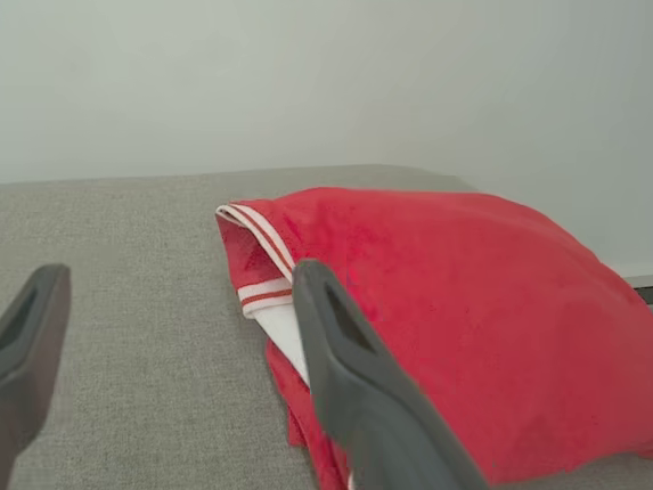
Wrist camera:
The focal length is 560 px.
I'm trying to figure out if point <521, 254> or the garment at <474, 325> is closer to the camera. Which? The garment at <474, 325>.
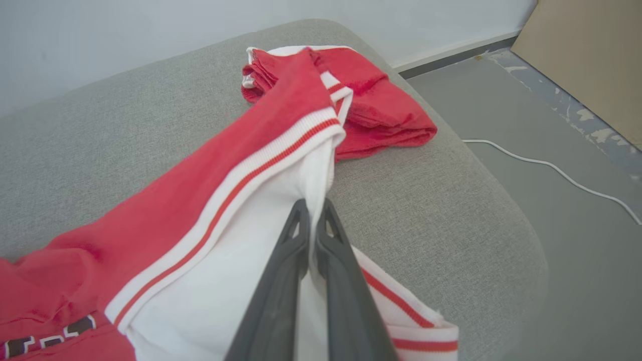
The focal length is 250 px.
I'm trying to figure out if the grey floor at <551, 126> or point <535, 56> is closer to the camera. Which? The grey floor at <551, 126>.
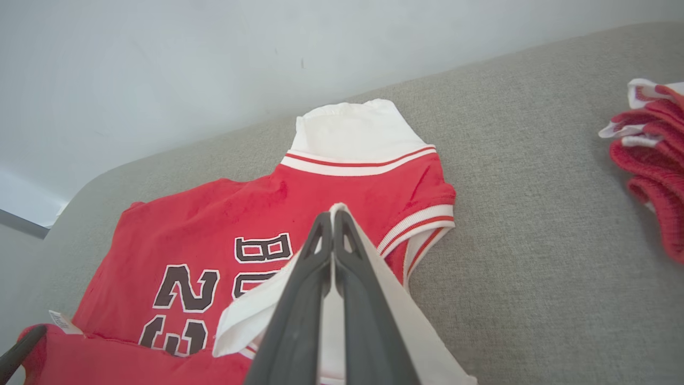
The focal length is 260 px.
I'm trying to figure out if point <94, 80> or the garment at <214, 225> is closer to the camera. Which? The garment at <214, 225>.
